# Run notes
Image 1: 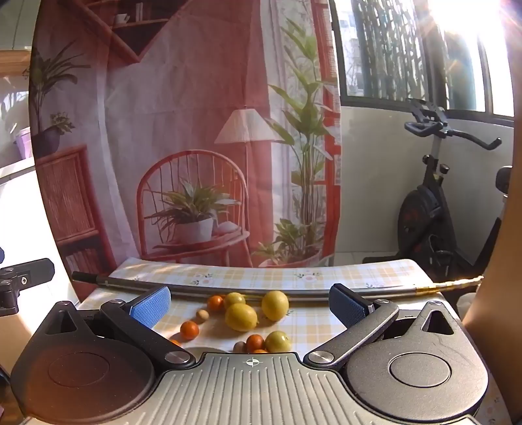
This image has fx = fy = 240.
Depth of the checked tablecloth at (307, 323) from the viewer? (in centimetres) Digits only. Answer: 46.0
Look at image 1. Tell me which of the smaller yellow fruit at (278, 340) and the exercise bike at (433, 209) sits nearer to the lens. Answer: smaller yellow fruit
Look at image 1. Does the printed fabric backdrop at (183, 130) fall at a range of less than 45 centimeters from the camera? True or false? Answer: False
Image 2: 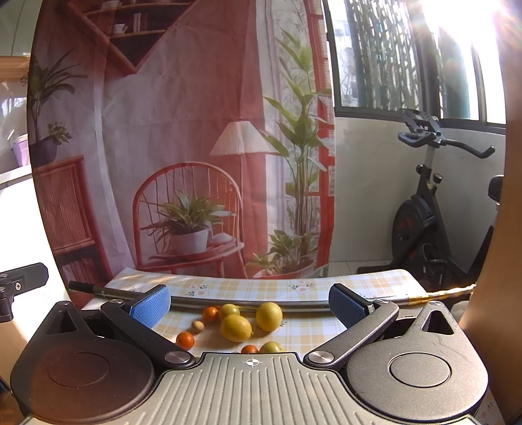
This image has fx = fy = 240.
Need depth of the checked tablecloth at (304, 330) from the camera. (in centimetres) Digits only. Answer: 47.2
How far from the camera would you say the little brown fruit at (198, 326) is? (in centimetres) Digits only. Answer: 47.6
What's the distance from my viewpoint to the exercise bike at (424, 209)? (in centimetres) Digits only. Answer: 100.0
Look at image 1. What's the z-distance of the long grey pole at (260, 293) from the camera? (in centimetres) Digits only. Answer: 52.6
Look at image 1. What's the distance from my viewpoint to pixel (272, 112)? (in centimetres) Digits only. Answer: 83.8
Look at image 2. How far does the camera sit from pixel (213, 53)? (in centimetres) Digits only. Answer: 68.7
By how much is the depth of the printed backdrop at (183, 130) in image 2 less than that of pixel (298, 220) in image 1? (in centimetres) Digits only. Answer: 32.5
